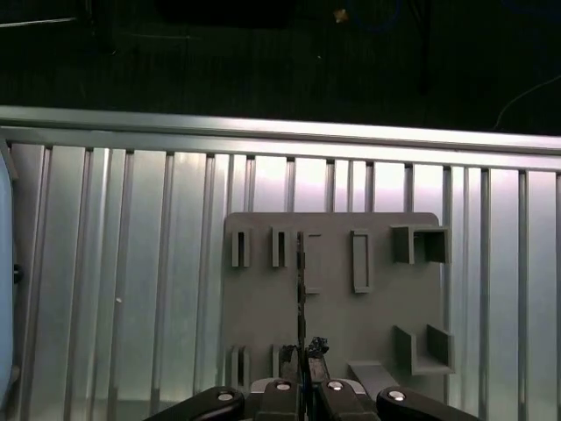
Query: Give me the depth of pixel (48,63).
Result: Approximately 1120 mm
Query: Depth reading at pixel (351,406)?
Result: Approximately 102 mm
Query: What is the distance between the camera and pixel (351,119)?
Result: Approximately 1157 mm
Query: Work out how far pixel (351,406) is from pixel (41,127).
Result: Approximately 376 mm
Query: So is pixel (415,161) further from the camera than 200 mm, would you say?
Result: Yes
Query: Tell me the distance between pixel (301,169) and pixel (351,119).
Result: Approximately 886 mm
Query: Depth of pixel (90,165) from the viewer?
Result: Approximately 339 mm
Query: depth of pixel (41,127)
Result: Approximately 338 mm
